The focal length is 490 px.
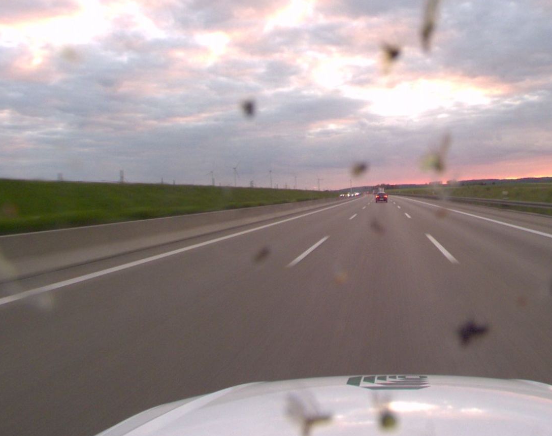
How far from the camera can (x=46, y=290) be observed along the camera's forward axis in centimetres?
892

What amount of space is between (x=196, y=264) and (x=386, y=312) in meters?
6.20

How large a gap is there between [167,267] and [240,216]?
13.6 metres

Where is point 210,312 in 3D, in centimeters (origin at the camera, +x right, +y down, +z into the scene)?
(-76, 118, 670)

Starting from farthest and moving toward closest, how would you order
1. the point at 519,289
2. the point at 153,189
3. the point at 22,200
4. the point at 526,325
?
the point at 153,189 → the point at 22,200 → the point at 519,289 → the point at 526,325

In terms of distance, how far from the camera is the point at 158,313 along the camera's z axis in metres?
6.90

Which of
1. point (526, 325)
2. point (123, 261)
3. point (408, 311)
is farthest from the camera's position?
point (123, 261)

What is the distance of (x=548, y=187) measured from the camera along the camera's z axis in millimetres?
33522

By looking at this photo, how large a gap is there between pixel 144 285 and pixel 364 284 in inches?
145

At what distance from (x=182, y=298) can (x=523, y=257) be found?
22.9ft

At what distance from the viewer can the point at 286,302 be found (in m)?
7.03

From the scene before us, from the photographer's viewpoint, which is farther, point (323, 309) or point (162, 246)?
point (162, 246)

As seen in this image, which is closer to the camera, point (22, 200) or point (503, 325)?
point (503, 325)

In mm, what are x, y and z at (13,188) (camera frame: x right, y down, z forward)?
(-21871, -2705, 48476)

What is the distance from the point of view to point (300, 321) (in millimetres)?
5929

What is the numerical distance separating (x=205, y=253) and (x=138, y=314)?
22.2 ft

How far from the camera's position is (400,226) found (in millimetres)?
19944

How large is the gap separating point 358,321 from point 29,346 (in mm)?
3395

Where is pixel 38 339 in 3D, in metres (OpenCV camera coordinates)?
(-2.43, 1.26, 6.03)

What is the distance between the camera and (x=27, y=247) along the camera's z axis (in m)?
10.9

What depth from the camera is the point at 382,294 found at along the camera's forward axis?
7050mm

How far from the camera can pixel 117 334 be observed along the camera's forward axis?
596 centimetres

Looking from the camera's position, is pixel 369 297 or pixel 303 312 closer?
pixel 303 312
